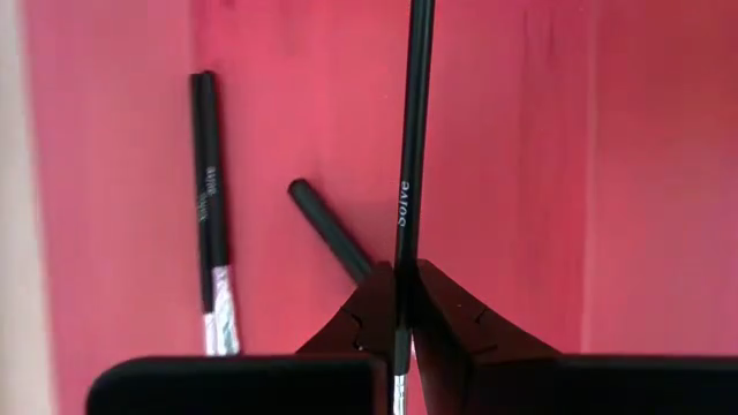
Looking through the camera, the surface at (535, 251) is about 15.6 cm away.
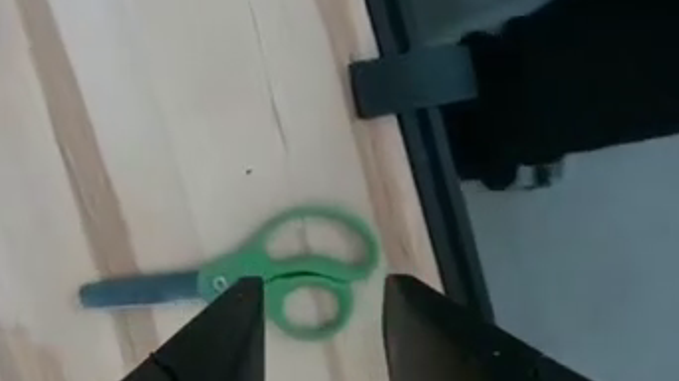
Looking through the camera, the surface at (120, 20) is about 25.4 cm away.
